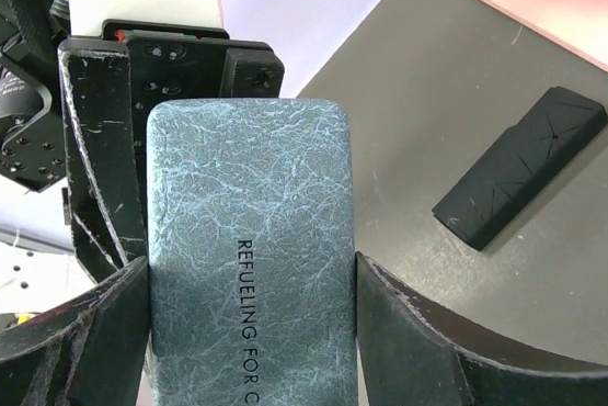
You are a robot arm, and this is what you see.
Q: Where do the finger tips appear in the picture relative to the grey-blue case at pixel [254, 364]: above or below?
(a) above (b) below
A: a
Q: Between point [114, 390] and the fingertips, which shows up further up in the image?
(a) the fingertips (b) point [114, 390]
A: a
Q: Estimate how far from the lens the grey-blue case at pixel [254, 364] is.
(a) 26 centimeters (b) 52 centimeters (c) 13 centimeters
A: c
